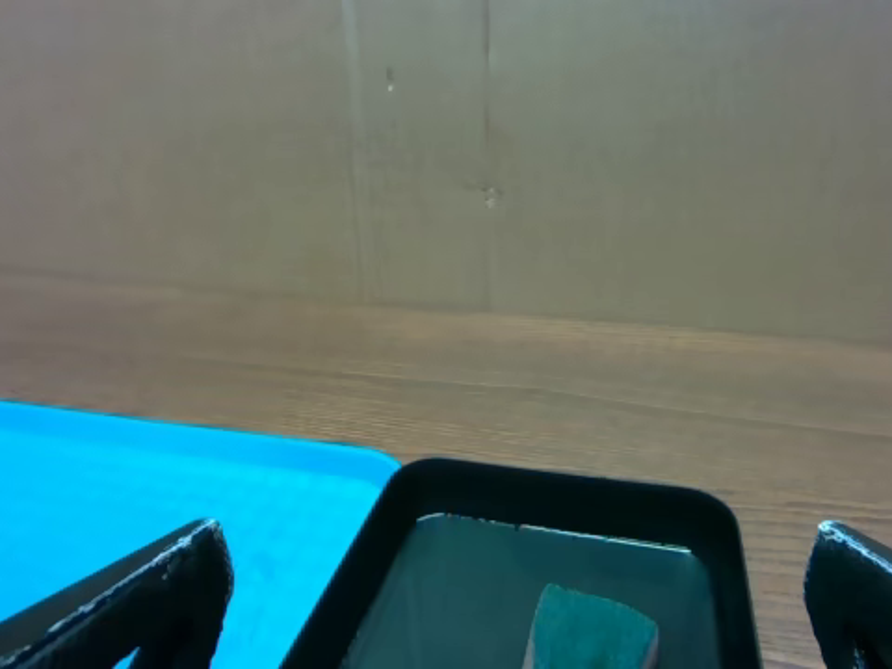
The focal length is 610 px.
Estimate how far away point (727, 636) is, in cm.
27.6
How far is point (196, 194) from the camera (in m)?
0.682
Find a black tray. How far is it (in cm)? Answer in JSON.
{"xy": [480, 530], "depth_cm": 35.1}
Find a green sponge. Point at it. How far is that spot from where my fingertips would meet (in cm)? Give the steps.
Where the fingertips would meet: pixel (513, 553), depth ≈ 9.5 cm
Green sponge: pixel (591, 632), depth ≈ 25.9 cm
Ahead = object depth - fingertip depth = 25.9 - 9.5 = 16.4 cm
Right of the fingertips ≈ 3.3 cm
Down from the fingertips ≈ 9.5 cm
Distance = √(ahead² + right² + down²) = √(16.4² + 3.3² + 9.5²) = 19.2 cm
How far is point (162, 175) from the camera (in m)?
0.682
